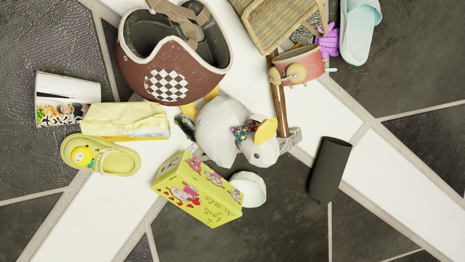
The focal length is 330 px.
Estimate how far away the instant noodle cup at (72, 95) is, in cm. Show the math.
Opposite edges: (34, 99), (101, 99)
True size: about 14.5 cm
Size in the image = 101 - 34 = 67 px
Depth = focal length * true size / size in the image = 330 * 14.5 / 67 = 71.4 cm
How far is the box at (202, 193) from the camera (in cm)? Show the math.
Opposite edges: (161, 164), (241, 216)
True size: about 24.6 cm
Size in the image = sqrt((241 - 161)^2 + (216 - 164)^2) = 95 px
Depth = focal length * true size / size in the image = 330 * 24.6 / 95 = 85.5 cm
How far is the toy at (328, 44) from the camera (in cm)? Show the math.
Opposite edges: (328, 23), (328, 62)
True size: about 10.1 cm
Size in the image = 62 - 23 = 39 px
Depth = focal length * true size / size in the image = 330 * 10.1 / 39 = 85.5 cm
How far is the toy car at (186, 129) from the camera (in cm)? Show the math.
Opposite edges: (175, 116), (196, 141)
True size: about 8.4 cm
Size in the image = sqrt((196 - 175)^2 + (141 - 116)^2) = 33 px
Depth = focal length * true size / size in the image = 330 * 8.4 / 33 = 84.0 cm
